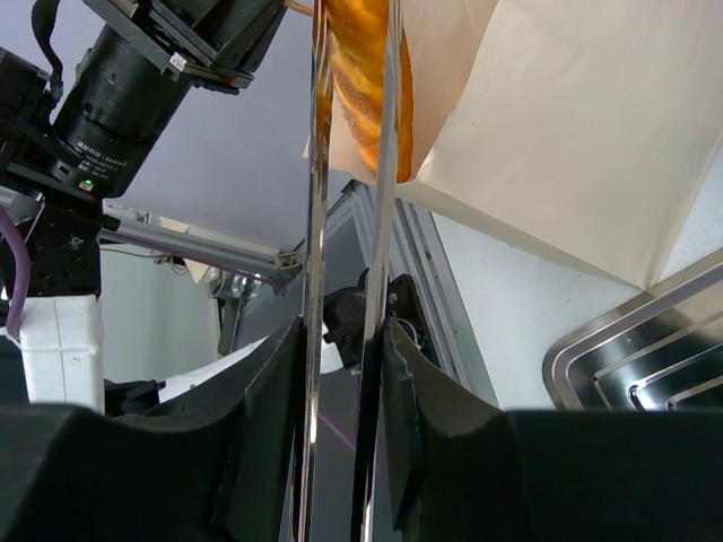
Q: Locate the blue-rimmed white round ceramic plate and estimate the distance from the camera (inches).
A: I can't see the blue-rimmed white round ceramic plate here.
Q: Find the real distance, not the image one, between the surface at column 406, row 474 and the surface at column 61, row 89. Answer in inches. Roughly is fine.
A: 13 inches
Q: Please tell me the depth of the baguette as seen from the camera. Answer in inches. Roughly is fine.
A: 6 inches
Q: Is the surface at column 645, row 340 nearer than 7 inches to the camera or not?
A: Nope
